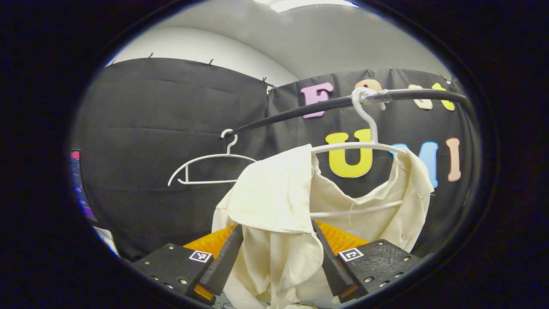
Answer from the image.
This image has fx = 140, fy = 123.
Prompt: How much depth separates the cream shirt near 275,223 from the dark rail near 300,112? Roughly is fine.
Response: 138 mm

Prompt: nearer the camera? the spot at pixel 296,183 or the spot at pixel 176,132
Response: The spot at pixel 296,183

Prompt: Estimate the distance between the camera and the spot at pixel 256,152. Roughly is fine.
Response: 1071 mm

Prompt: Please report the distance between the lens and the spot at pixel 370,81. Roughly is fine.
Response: 629 mm

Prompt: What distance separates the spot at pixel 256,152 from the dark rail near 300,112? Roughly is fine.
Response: 860 mm

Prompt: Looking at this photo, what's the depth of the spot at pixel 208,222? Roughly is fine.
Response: 761 mm

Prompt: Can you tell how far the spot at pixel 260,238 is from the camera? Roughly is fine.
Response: 128 mm

